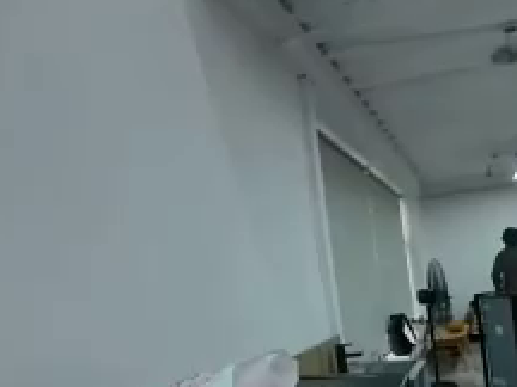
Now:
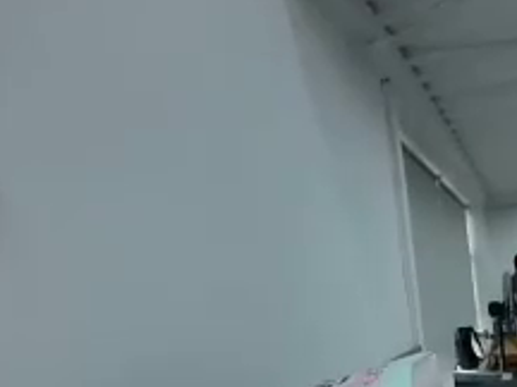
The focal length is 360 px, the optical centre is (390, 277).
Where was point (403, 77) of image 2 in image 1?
[322, 72]
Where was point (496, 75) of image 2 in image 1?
[417, 69]
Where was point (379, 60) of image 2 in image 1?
[295, 57]
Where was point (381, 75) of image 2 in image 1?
[298, 71]
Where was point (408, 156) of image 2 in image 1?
[329, 150]
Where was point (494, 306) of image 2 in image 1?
[422, 294]
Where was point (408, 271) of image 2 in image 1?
[324, 264]
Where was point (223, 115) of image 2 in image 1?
[116, 131]
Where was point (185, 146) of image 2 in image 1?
[78, 166]
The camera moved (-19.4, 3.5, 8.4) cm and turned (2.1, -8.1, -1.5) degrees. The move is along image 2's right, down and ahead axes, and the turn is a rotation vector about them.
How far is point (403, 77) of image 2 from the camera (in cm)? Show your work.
Match in image 1: (322, 72)
Lens distortion: too large to triangulate
Estimated depth ~ 235.5 cm
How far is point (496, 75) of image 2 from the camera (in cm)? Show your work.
Match in image 1: (417, 69)
Lens distortion: too large to triangulate
Estimated depth ~ 250.8 cm
